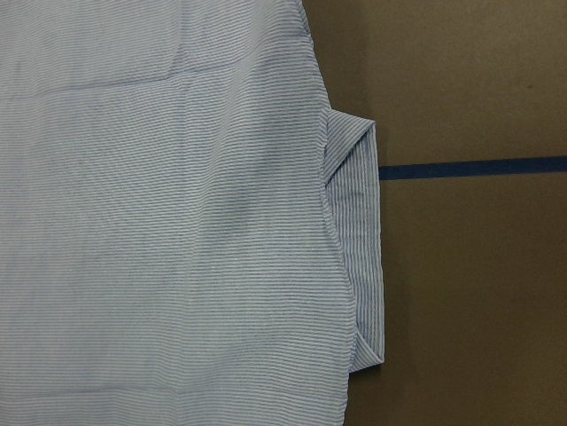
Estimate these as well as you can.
Comparing point (x=139, y=55) with point (x=386, y=133), the object at greater depth is point (x=139, y=55).
The distance between the camera and point (x=497, y=156) comes out to 10.6 inches.
distance from point (x=169, y=156) to point (x=497, y=156) is roughly 9.7 inches
The depth of point (x=161, y=272) is 13.1 inches.
Point (x=291, y=95) lies at roughly 12.1 inches from the camera.
Point (x=352, y=90) sits 12.0 inches from the camera.
Point (x=169, y=156) has a depth from the camera of 13.4 inches.
The 3D distance between point (x=291, y=95) and point (x=161, y=272) comes to 6.9 inches.
